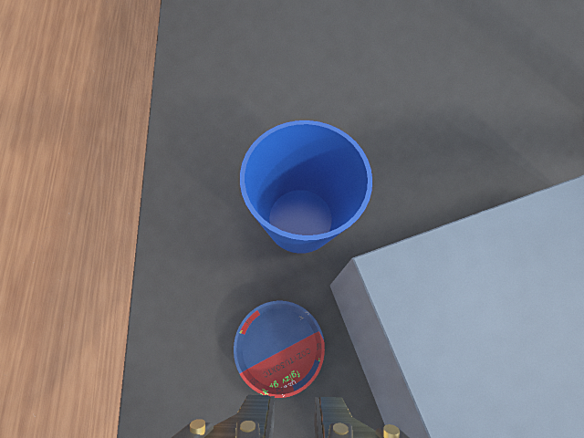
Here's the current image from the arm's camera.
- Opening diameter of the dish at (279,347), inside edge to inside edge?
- 6.1 cm.
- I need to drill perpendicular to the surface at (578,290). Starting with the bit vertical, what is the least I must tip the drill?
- 0 deg.
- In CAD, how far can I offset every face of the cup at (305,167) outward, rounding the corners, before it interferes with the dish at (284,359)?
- 3.9 cm.
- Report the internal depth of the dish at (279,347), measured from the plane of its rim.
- 1.6 cm.
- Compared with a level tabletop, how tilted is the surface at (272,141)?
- 81 deg.
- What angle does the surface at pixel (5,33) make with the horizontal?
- 90 deg.
